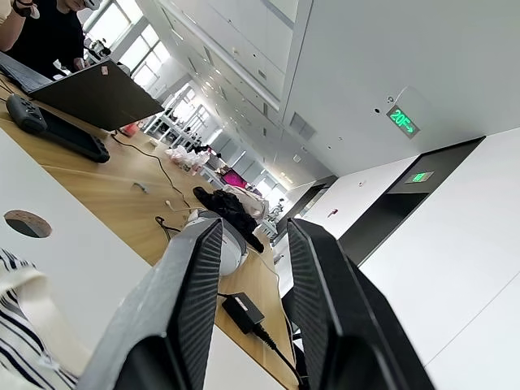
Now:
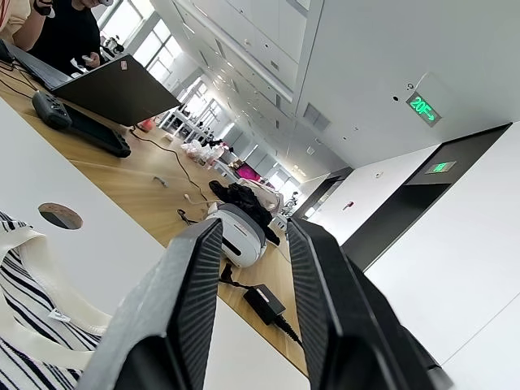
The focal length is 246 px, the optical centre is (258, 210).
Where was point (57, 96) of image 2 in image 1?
[34, 99]
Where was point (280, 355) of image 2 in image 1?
[256, 364]
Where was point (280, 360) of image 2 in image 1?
[256, 370]
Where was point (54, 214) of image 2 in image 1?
[22, 221]
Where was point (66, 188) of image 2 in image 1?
[36, 195]
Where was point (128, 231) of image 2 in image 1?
[101, 239]
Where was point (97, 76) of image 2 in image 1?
[77, 80]
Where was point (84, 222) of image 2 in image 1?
[53, 229]
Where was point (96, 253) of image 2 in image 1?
[64, 263]
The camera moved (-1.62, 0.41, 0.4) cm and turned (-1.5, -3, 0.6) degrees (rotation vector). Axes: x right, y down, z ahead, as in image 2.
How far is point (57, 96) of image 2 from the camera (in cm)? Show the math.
Same point in image 1: (34, 99)
Lens distortion: small
Corrected for the turn = (34, 99) rotated by (1.5, 3, -0.6) degrees = (53, 99)
Disparity in x = 53 - 57 = -4 px, too small to triangulate
Depth ≈ 66.0 cm
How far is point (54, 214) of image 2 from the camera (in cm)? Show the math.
Same point in image 1: (22, 221)
Lens distortion: small
Corrected for the turn = (22, 221) rotated by (1.5, 3, -0.6) degrees = (46, 216)
Disparity in x = 46 - 54 = -8 px, too small to triangulate
Depth ≈ 31.0 cm
